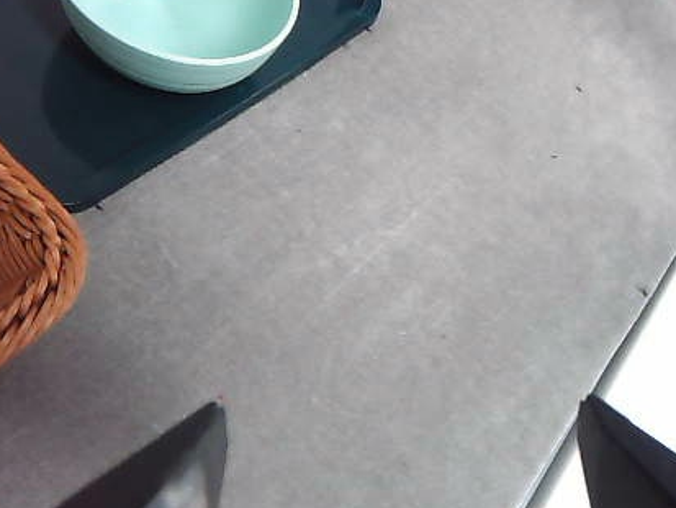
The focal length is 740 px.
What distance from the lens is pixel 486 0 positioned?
0.54 metres

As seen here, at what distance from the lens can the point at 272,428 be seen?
357 millimetres

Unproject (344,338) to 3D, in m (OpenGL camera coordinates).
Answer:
(0.004, -0.044, -0.388)

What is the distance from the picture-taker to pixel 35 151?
0.38 meters

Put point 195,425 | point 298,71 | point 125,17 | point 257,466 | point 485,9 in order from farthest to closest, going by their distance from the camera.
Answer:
point 485,9 → point 298,71 → point 125,17 → point 257,466 → point 195,425

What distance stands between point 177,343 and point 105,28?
0.15 m

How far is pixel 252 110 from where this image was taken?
0.43 metres

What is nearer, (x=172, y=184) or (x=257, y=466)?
(x=257, y=466)

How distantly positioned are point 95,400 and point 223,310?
7.0 centimetres

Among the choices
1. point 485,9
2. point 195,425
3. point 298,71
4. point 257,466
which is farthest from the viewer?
point 485,9

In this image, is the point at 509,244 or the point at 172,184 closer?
the point at 172,184

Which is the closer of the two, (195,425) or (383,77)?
(195,425)

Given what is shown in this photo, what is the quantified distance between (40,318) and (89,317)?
2.56 inches

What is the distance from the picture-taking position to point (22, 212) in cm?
30.1

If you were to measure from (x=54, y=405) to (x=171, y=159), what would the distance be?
0.452ft

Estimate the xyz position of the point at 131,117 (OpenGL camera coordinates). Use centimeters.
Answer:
(-10.8, 7.2, -40.2)

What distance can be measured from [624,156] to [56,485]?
41.1 cm

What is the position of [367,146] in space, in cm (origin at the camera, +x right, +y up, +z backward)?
(1.8, 6.5, -44.7)

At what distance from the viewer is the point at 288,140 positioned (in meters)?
0.43

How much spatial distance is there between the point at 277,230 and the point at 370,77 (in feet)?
0.43

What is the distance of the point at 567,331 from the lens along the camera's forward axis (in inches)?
17.15

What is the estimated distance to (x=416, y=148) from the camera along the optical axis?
1.505ft

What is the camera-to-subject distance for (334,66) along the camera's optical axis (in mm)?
467
